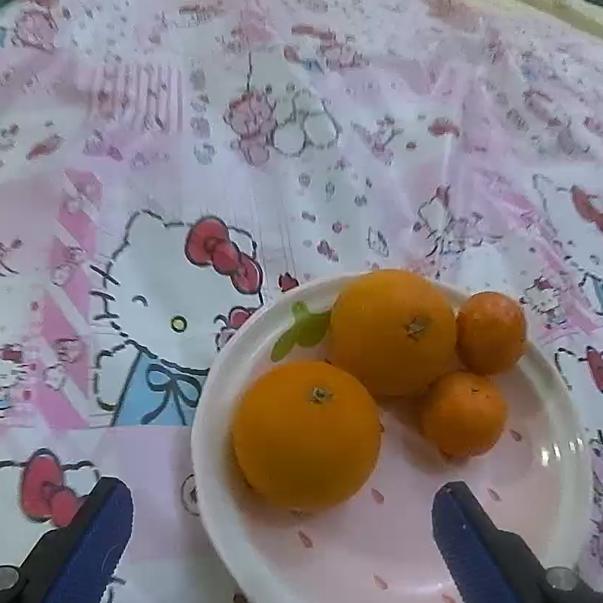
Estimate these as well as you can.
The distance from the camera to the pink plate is nineteen centimetres.
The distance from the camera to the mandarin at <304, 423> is seventeen centimetres.
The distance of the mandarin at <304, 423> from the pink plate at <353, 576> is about eight centimetres.
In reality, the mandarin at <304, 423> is six centimetres wide.
